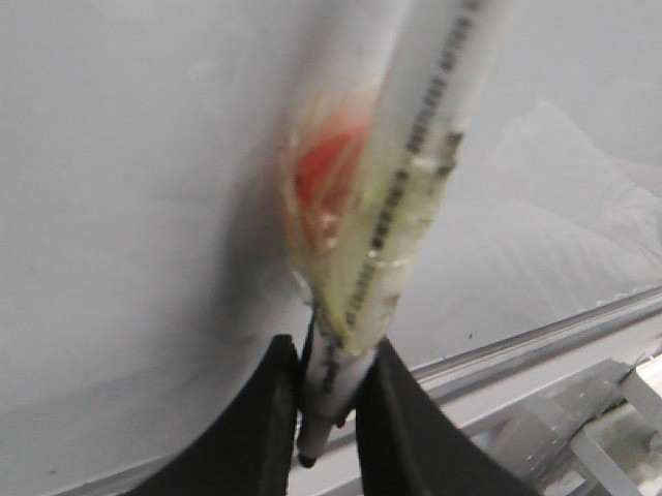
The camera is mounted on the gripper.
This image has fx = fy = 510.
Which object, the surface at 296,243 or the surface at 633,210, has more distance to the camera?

surface at 633,210

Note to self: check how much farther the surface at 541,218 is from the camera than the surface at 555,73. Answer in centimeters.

4.6

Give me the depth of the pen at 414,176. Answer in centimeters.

8.2

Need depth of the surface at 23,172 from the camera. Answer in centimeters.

7.4

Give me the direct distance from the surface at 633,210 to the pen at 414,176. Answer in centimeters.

18.1

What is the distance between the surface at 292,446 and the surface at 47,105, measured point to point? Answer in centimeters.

6.6

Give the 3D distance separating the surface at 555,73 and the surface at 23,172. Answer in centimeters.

12.7

